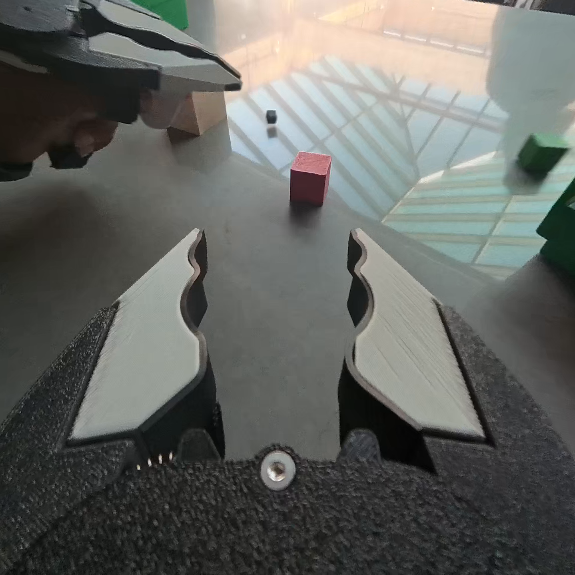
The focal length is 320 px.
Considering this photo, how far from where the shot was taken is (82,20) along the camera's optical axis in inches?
7.85

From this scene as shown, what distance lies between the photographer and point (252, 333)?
202 millimetres

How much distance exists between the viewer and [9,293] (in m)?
0.22

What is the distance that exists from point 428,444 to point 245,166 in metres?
0.29

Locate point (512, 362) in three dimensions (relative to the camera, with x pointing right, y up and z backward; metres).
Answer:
(0.129, -0.042, -0.193)

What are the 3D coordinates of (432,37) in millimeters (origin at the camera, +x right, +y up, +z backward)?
(248, 432, -524)

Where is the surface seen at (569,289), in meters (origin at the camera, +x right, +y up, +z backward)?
(0.190, 0.000, -0.223)

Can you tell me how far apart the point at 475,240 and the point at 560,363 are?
9.8 centimetres

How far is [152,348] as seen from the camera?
7.8 centimetres

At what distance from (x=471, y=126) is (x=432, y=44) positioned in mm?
276

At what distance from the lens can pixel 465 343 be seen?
82 mm

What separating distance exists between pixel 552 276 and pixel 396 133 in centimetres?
20.8

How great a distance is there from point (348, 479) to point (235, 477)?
1.8 cm

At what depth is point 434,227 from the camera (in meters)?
0.26

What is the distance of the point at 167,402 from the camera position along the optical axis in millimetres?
67

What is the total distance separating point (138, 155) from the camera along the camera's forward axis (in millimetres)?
315

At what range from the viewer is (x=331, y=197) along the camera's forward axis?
0.915ft
